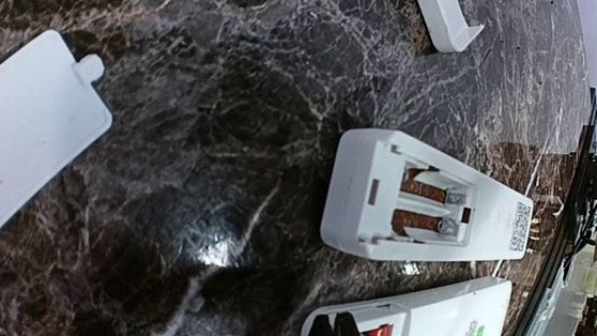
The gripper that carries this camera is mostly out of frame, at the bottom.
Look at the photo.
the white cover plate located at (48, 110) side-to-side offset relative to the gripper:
0.056 m left
